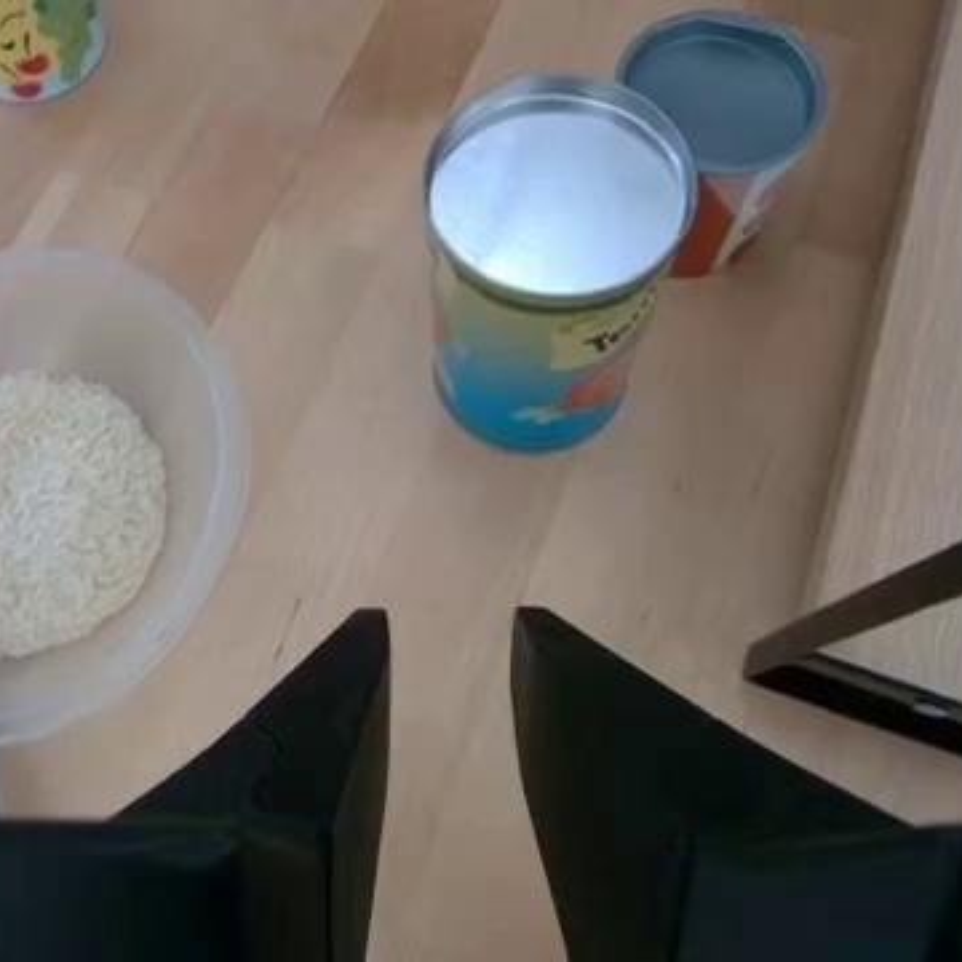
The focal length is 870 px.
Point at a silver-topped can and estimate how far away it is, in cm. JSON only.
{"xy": [562, 172], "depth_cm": 21.9}
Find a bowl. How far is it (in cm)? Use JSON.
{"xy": [52, 311], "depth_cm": 29.4}
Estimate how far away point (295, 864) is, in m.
0.05
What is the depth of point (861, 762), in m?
0.25
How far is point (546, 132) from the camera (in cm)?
22.4
